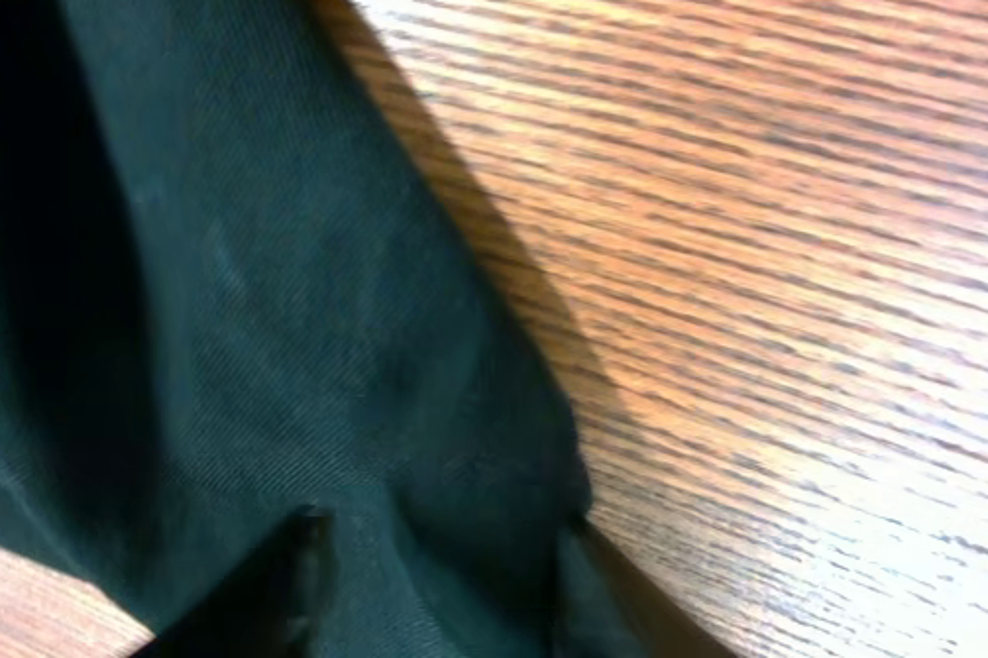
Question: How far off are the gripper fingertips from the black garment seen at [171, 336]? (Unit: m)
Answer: 0.059

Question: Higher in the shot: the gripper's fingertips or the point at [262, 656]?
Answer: the gripper's fingertips

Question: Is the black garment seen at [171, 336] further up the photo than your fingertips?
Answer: yes

